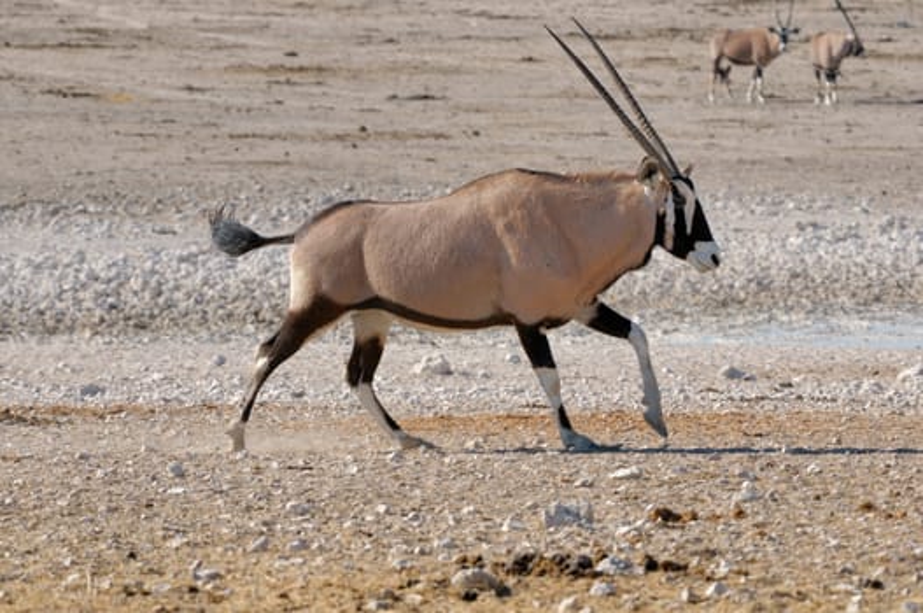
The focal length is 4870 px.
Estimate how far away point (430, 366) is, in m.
26.375
